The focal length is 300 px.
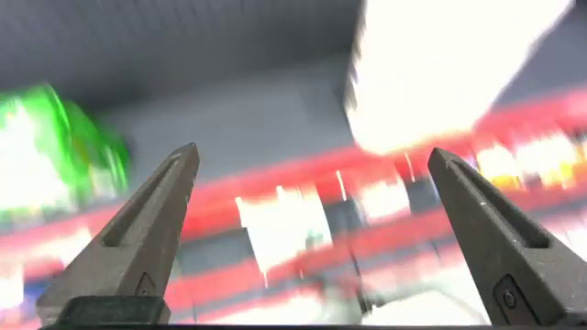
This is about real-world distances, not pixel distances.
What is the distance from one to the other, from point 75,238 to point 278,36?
36.9 cm

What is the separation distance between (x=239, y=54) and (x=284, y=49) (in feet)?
0.21

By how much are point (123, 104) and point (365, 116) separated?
316mm

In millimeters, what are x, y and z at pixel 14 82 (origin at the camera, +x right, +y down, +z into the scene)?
(-406, -127, 426)

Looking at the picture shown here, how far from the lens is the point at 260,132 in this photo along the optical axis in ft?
1.21

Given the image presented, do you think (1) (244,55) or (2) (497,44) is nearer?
(2) (497,44)

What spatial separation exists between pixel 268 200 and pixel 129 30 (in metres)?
0.34

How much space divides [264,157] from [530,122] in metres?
0.32

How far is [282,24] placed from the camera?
459 mm

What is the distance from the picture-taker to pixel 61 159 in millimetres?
251

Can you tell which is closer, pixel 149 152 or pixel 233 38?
pixel 149 152

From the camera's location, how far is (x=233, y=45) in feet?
1.45

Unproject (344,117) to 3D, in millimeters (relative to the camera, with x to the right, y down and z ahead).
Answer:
(61, -66, 375)

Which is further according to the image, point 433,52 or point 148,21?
point 148,21

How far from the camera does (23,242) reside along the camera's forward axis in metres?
0.31

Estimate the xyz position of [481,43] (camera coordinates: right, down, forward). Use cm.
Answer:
(13.9, -9.6, 22.4)

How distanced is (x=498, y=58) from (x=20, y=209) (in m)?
0.44

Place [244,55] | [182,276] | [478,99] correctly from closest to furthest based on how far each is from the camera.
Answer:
[478,99] < [244,55] < [182,276]

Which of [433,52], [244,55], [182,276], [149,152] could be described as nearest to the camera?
[433,52]

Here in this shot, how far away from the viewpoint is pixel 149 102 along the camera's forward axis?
39.8 centimetres

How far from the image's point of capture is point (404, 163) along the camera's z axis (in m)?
0.36

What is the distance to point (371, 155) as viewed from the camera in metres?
0.35

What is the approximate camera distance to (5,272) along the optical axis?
318mm
